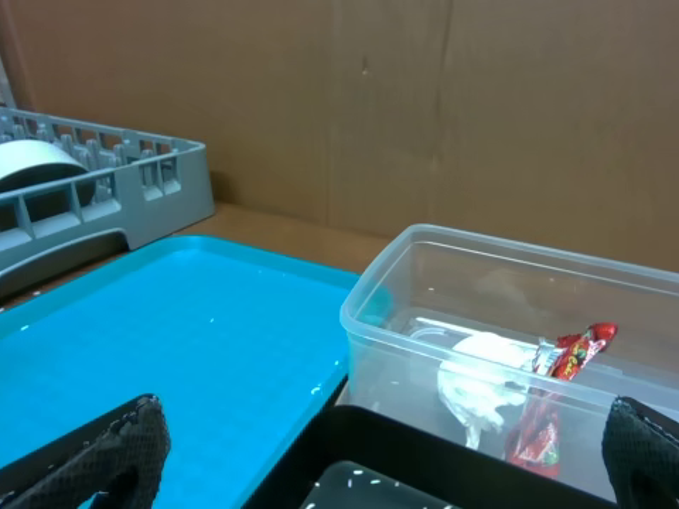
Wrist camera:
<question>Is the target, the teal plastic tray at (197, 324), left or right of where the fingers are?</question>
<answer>Left.</answer>
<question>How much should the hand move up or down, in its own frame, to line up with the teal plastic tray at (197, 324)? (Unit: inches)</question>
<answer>Down by 6.7 inches.</answer>
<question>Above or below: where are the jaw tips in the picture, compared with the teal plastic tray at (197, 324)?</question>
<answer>Below.</answer>
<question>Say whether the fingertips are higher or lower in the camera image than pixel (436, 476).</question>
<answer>Higher.</answer>
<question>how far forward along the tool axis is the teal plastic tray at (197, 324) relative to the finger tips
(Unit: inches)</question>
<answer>11.5 inches.</answer>
